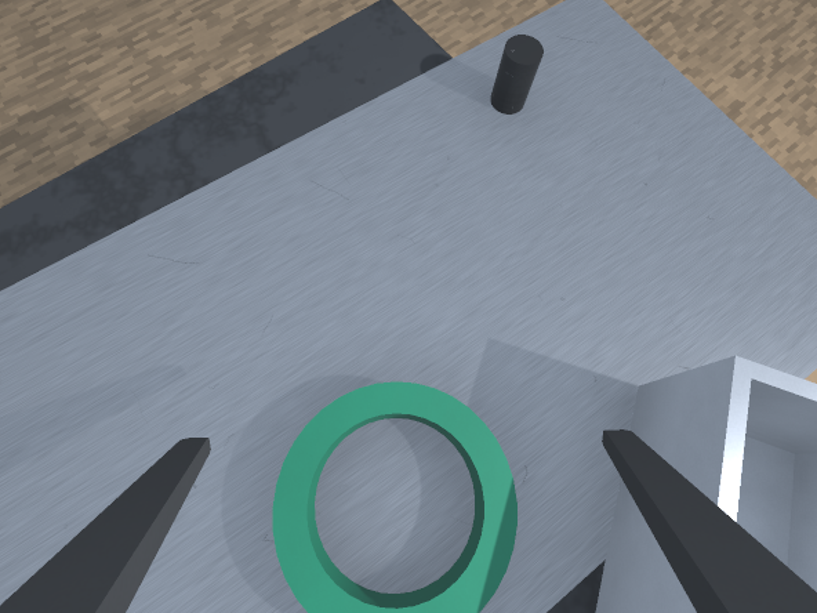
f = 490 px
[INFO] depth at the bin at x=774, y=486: 24.0 cm.
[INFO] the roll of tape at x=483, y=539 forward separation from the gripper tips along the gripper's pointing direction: 5.7 cm.
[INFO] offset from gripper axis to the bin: Right: 18.1 cm, then down: 9.7 cm.
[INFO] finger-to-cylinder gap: 23.5 cm.
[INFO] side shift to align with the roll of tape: Right: 3.2 cm.
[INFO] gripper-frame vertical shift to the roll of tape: Down: 9.4 cm.
